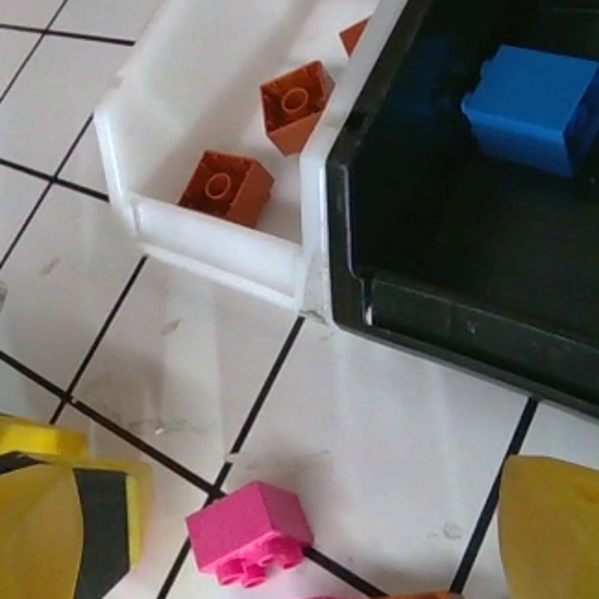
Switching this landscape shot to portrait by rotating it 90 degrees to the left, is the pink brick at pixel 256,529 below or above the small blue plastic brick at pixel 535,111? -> Below
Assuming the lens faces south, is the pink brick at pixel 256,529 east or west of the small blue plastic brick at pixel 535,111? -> East
